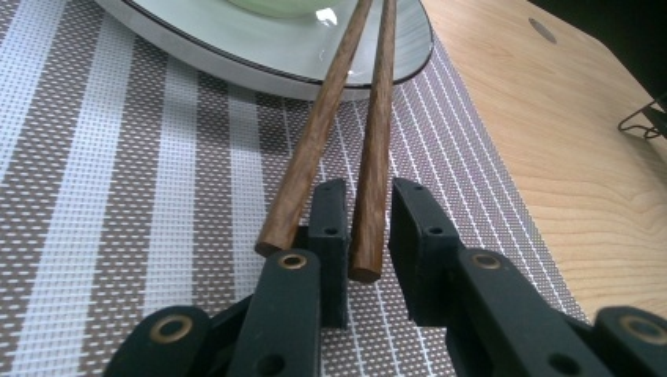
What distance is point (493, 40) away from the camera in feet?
1.080

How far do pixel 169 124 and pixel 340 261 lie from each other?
0.083m

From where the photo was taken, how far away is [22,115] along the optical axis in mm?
96

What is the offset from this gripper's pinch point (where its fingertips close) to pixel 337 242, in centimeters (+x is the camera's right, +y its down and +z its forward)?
(-0.9, 0.4, -4.4)

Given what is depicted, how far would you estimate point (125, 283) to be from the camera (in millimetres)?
86

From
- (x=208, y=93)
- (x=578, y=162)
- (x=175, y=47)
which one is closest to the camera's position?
(x=175, y=47)

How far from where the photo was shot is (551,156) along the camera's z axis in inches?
9.74

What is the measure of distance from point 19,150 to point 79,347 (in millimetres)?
56

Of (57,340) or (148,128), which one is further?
(148,128)

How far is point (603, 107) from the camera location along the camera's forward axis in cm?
37.9

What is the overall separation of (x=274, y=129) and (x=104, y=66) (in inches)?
2.43

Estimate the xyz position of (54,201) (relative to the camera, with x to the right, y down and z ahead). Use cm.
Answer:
(-7.3, 0.4, 8.8)

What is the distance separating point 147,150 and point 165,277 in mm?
42

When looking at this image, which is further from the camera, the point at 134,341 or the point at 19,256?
the point at 19,256

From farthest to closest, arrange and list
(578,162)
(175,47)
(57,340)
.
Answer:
(578,162) → (175,47) → (57,340)

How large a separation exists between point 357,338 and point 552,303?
109 millimetres

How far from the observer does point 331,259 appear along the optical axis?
70 millimetres

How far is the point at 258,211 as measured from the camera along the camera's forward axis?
11.4 cm

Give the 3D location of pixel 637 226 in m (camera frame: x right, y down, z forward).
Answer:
(0.225, 0.029, 0.251)

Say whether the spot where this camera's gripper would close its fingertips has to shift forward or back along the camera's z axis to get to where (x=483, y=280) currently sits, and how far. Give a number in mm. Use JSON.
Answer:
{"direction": "back", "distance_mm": 52}

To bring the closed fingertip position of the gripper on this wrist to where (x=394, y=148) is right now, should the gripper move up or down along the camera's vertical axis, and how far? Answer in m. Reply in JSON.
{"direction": "up", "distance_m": 0.027}

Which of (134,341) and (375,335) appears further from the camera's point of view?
(375,335)

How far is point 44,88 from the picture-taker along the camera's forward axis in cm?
10.3

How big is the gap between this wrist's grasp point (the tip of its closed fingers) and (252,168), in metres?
0.042

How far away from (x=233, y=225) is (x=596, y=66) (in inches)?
22.49

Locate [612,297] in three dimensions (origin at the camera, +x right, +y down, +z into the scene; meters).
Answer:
(0.154, 0.060, 0.187)

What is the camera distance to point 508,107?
259 mm
